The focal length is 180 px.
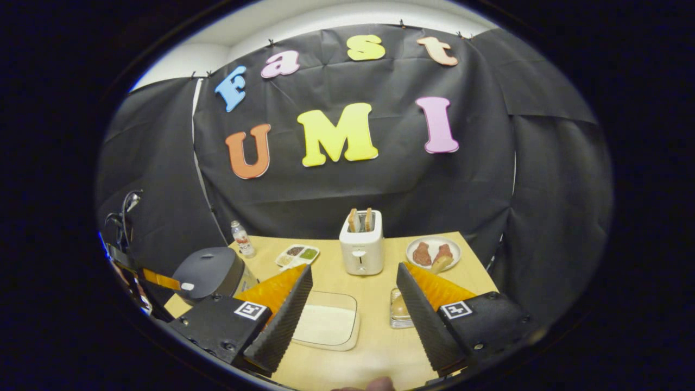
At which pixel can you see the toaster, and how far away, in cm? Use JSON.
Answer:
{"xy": [361, 248], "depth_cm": 48.2}

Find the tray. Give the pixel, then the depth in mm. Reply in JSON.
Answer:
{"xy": [328, 326], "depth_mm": 320}

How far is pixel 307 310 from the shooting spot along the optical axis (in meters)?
0.377

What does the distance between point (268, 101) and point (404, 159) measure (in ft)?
2.601

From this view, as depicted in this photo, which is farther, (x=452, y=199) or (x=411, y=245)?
(x=452, y=199)

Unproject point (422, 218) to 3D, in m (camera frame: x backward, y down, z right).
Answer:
(-0.809, 0.105, 0.360)

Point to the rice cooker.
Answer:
(209, 271)

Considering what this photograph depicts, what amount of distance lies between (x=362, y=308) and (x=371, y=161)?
0.659 meters

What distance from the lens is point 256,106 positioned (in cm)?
73.0

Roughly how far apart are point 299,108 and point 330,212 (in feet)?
2.038

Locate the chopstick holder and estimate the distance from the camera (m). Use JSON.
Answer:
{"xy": [399, 314], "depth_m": 0.295}

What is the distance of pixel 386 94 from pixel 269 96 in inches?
24.33

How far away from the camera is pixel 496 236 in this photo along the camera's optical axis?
766mm

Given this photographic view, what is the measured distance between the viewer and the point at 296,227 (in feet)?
2.972

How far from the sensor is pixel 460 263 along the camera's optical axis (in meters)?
0.474

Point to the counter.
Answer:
[374, 347]

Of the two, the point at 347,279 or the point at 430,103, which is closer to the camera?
the point at 347,279

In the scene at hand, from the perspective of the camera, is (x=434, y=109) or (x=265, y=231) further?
(x=265, y=231)

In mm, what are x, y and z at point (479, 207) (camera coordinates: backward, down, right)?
(-742, 47, 693)

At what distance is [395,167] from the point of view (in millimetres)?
759

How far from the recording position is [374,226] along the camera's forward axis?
0.546 m

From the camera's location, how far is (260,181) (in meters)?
0.853

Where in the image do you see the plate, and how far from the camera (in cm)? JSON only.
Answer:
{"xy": [433, 252], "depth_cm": 55.8}
